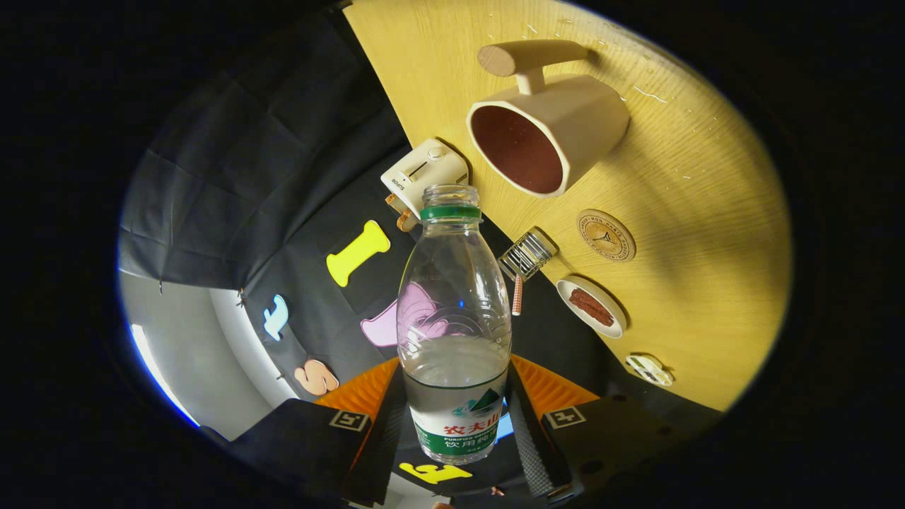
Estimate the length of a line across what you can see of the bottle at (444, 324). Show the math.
Actual size ≈ 5.6 cm
Edge pixels: (396, 324), (510, 324)
Size in pixels = 510 - 396 = 114 px
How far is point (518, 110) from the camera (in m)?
0.079
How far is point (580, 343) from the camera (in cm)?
61.8
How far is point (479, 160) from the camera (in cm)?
39.5
